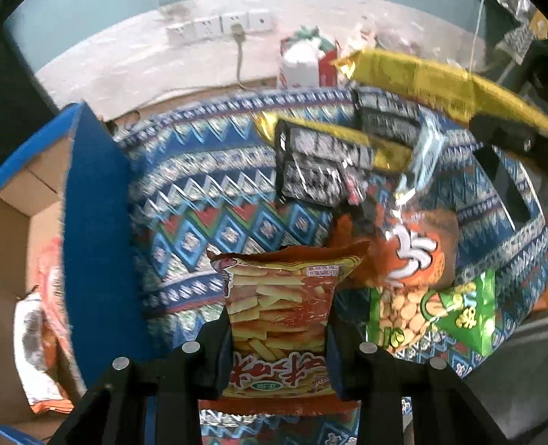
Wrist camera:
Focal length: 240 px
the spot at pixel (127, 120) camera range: 77 centimeters
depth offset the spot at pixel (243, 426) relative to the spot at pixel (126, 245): -6 centimeters
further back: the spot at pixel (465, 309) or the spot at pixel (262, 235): the spot at pixel (262, 235)
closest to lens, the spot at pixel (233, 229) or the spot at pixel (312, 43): the spot at pixel (233, 229)
